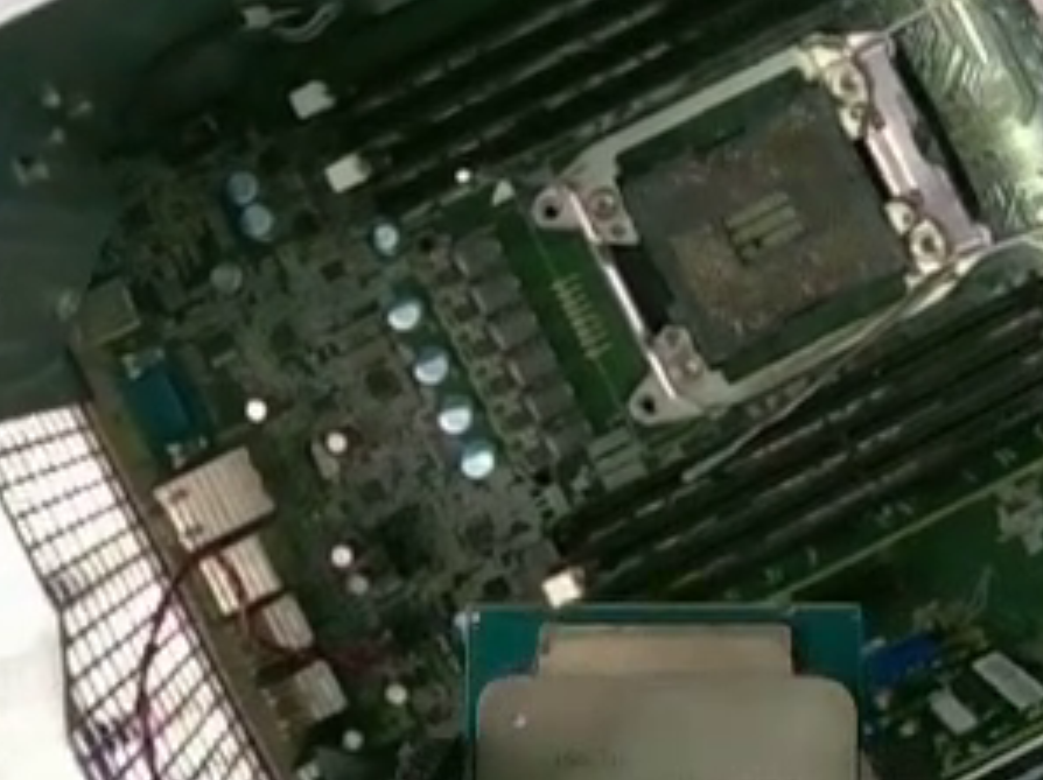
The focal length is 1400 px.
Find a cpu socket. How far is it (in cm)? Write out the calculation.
Pixel: (782, 208)
Edge pixels: (621, 296), (940, 136)
Apparent span = √((940 − 621)² + (296 − 136)²) = 357 px
Physical span ≈ 9.2 cm
Depth = focal length × physical span ÷ apparent span = 1400 × 9.2 ÷ 357 = 36.1 cm
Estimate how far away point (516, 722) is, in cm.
15.4
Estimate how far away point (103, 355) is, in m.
0.34
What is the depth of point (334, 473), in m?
0.35
